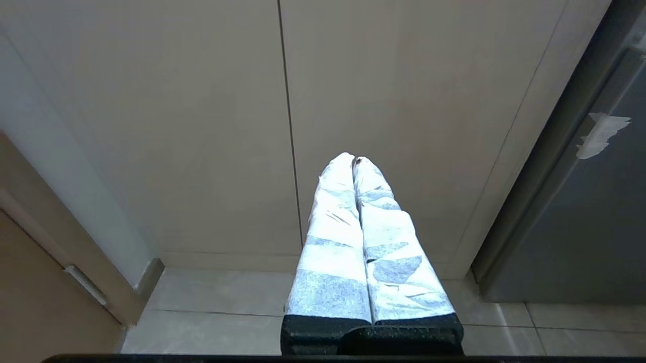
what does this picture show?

it shows a gripper with tape-wrapped fingers in front of smooth beige panels, above a pale tiled floor.

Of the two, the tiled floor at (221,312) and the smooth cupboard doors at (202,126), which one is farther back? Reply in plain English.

I think the tiled floor.

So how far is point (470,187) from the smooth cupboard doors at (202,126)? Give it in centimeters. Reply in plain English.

~73.6 centimeters

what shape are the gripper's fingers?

they're long and flat, tapering to narrow rounded tips.

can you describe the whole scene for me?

two long gripper fingers wrapped in whitish tape stick out from a black base, pointing at plain beige panels that look like cupboard doors. below is a light tiled floor with visible grout lines. there's a brown wooden door or frame at the left, and a dark grey surface with a torn whitish patch on it at the right.

